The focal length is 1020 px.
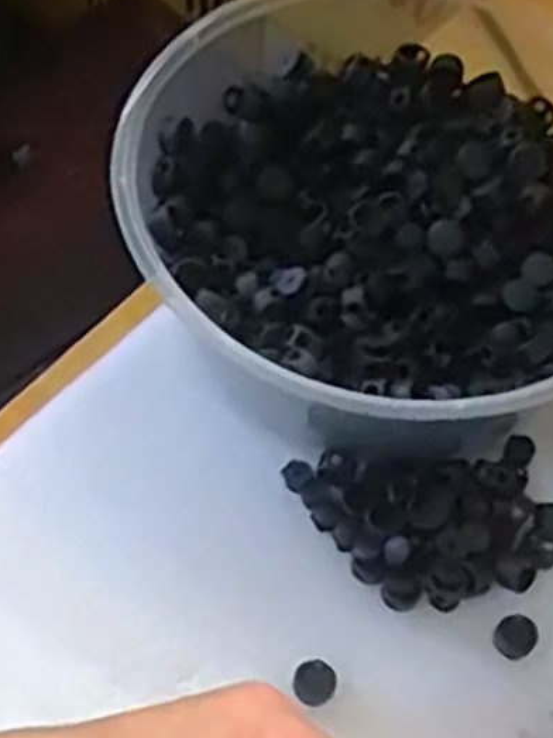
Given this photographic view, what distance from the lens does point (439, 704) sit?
0.41m

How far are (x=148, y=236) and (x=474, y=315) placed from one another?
6.06 inches

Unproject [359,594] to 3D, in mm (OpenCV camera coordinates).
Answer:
(36, 99, 439)

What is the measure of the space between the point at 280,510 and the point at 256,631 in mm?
58

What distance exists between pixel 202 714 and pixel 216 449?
0.22m

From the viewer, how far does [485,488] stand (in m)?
0.46

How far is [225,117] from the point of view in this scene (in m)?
0.52

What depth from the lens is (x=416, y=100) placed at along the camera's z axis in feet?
1.74

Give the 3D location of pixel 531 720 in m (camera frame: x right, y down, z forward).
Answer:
(0.107, 0.147, 0.410)

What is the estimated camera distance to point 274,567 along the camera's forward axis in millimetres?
449

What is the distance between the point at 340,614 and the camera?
434 mm

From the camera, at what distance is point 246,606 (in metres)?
0.44

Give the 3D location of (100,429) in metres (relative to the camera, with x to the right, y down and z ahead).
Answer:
(-0.082, 0.029, 0.479)

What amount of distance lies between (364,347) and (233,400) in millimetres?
81

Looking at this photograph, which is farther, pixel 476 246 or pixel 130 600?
pixel 476 246

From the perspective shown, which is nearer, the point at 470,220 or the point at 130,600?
the point at 130,600

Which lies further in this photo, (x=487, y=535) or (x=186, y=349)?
(x=186, y=349)

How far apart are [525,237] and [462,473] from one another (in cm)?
12.9

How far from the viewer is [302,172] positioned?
519 millimetres

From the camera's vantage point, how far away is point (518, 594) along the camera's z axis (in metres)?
0.44

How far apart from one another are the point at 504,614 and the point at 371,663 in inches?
2.45
